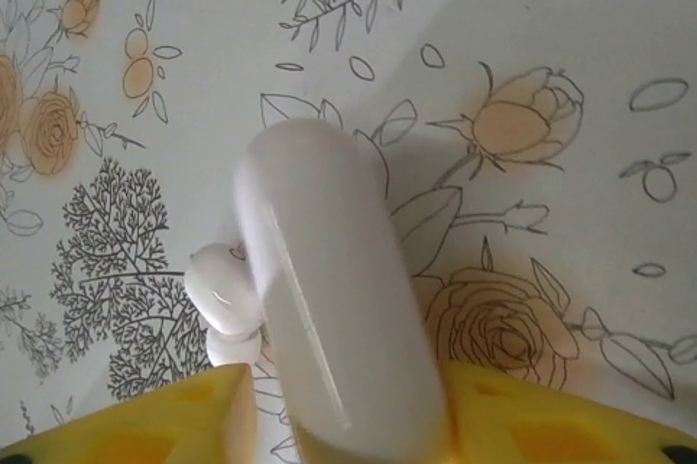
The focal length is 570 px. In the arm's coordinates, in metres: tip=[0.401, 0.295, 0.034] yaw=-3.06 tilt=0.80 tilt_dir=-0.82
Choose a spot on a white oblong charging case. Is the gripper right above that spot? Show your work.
White oblong charging case: at (330, 307)
Spot straight below the gripper: (343, 391)
Error right in the image ≈ 0.004 m
Error up in the image ≈ 0.015 m
Image right, in the arm's axes = (cos(yaw), sin(yaw)) = (cos(-3.06), sin(-3.06)) = (-0.997, -0.082)
Image up, in the arm's axes = (-sin(yaw), cos(yaw)) = (0.082, -0.997)
Move = error right · image right + error up · image up = 0.004 · (-0.997, -0.082) + 0.015 · (0.082, -0.997) = (-0.003, -0.015) m
New position = tip + move = (0.401, 0.295) + (-0.003, -0.015) = (0.398, 0.280) m
Length of the move = √((-0.003)² + (-0.015)²) = 0.015 m
Lined up (within 0.02 m)? 0.015 < 0.02, so yes
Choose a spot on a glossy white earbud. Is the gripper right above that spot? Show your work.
Glossy white earbud: at (220, 289)
Spot straight below the gripper: (343, 391)
Error right in the image ≈ -0.034 m
Error up in the image ≈ 0.017 m
Image right, in the arm's axes = (cos(yaw), sin(yaw)) = (cos(-3.06), sin(-3.06)) = (-0.997, -0.082)
Image up, in the arm's axes = (-sin(yaw), cos(yaw)) = (0.082, -0.997)
Move = error right · image right + error up · image up = -0.034 · (-0.997, -0.082) + 0.017 · (0.082, -0.997) = (0.035, -0.014) m
New position = tip + move = (0.401, 0.295) + (0.035, -0.014) = (0.436, 0.281) m
Length of the move = √(0.035² + (-0.014)²) = 0.038 m
Lined up (within 0.02 m)? 0.038 ≥ 0.02, so no
